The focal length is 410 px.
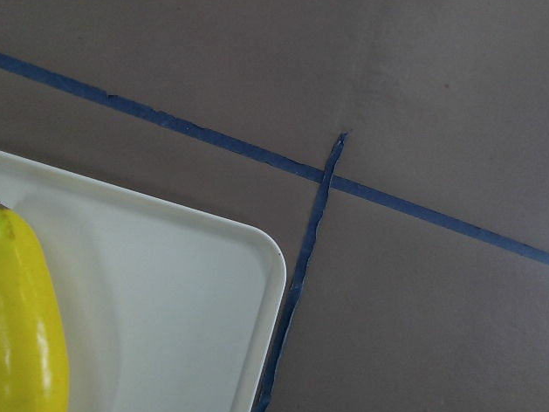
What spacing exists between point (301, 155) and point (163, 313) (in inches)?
5.89

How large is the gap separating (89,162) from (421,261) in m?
0.257

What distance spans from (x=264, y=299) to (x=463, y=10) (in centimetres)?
30.0

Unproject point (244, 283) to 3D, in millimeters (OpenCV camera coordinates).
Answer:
(-21, 54, 285)

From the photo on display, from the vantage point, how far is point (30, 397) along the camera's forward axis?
0.218m

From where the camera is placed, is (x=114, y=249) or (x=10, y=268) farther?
(x=114, y=249)

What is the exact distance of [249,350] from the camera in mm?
280

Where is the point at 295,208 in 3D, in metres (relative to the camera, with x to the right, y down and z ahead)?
(0.016, 0.002, 0.303)

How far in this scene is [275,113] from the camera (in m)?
0.306

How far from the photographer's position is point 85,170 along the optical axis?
10.67 inches

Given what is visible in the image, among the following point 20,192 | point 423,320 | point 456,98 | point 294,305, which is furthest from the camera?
point 456,98

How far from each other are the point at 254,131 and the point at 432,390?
0.798ft

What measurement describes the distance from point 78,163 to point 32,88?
0.058 m

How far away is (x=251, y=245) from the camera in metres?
0.287

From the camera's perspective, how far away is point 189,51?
29.5 centimetres

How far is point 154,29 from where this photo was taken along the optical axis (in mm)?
291

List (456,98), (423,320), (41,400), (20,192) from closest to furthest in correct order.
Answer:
(41,400) < (20,192) < (423,320) < (456,98)

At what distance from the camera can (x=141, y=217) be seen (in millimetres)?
274

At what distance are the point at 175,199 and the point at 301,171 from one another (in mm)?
95

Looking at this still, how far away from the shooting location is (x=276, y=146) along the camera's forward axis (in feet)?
0.996

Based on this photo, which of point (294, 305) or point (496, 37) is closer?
point (294, 305)

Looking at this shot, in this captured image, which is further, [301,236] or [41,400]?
[301,236]

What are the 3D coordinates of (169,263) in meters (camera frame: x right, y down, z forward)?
(-0.071, 0.039, 0.275)
